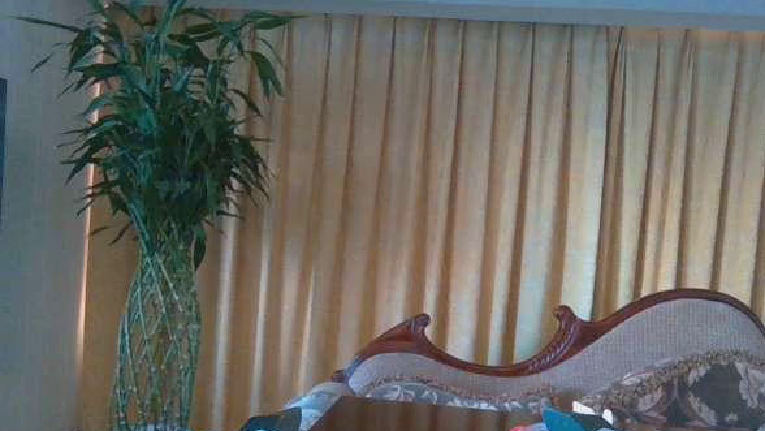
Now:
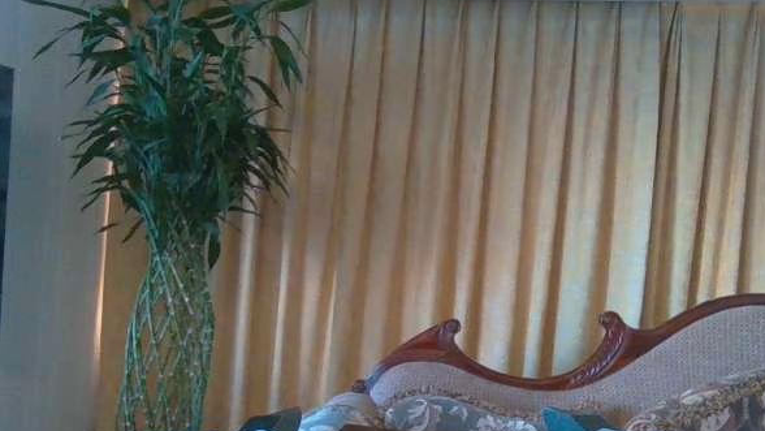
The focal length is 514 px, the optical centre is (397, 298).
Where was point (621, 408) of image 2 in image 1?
[572, 390]
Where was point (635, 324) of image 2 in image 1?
[586, 316]
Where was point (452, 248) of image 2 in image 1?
[421, 248]
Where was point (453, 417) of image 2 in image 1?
[424, 400]
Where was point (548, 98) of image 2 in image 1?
[508, 111]
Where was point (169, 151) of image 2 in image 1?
[159, 159]
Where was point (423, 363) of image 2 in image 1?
[397, 354]
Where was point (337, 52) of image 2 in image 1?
[313, 64]
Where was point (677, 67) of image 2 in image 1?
[622, 85]
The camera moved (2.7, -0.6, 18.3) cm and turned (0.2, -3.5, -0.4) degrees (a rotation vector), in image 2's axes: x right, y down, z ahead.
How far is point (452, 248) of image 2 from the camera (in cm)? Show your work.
Same point in image 1: (421, 248)
Lens distortion: small
Without the rotation = (421, 248) rotated by (-0.2, 3.5, 0.4) degrees = (453, 250)
Shift in y = 250 - 248 = 2 px, too small to triangulate
Depth by eye ≈ 240.2 cm
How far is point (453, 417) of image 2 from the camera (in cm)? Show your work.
Same point in image 1: (424, 400)
Lens distortion: small
Without the rotation = (424, 400) rotated by (-0.2, 3.5, 0.4) degrees = (455, 403)
Shift in y = 403 - 417 = -14 px
Pixels from centre = 403 - 298 = 105 px
Depth = (focal length * move down - pixels from centre * move ahead) / shift = (514 * (-0.6) - 105 * 18.3) / (-14) = (-308.4 - 1921.5) / (-14) = -2229.9 / (-14) = 159.3 cm
